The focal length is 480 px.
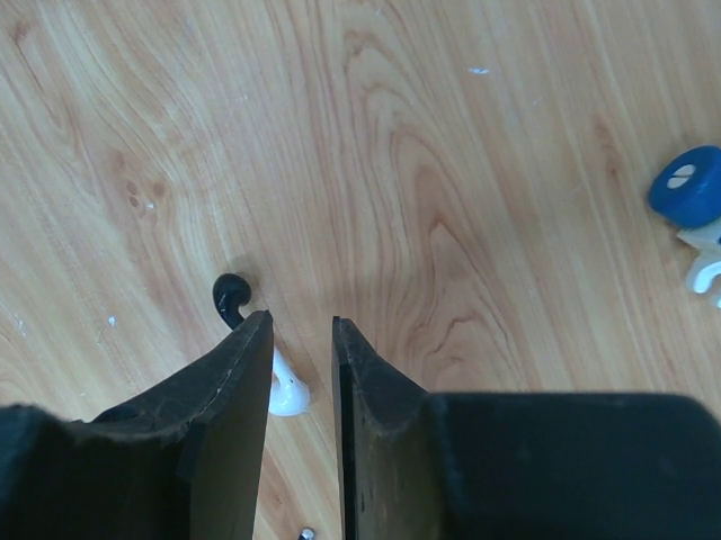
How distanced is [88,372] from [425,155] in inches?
6.52

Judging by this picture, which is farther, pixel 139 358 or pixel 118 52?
pixel 139 358

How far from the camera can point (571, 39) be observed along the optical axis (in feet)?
0.590

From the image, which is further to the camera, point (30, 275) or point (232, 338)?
point (30, 275)

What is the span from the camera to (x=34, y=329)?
192 millimetres

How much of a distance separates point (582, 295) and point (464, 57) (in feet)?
0.335

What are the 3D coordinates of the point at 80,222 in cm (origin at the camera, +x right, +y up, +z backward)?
(-11.3, 1.9, -18.5)

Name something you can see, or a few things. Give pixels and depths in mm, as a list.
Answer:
- white earbud (288, 394): 189 mm
- black earbud (230, 300): 186 mm

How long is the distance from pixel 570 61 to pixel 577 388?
127 millimetres

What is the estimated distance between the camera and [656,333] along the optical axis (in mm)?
202

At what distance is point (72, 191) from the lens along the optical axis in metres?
0.183

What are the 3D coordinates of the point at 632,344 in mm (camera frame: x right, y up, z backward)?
(108, -30, -202)

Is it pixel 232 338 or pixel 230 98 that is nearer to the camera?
pixel 232 338

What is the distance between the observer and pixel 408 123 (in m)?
0.183

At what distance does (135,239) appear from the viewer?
187 millimetres

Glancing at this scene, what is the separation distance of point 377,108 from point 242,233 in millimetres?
71

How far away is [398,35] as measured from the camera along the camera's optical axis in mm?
177

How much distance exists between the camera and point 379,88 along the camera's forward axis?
18.0 centimetres
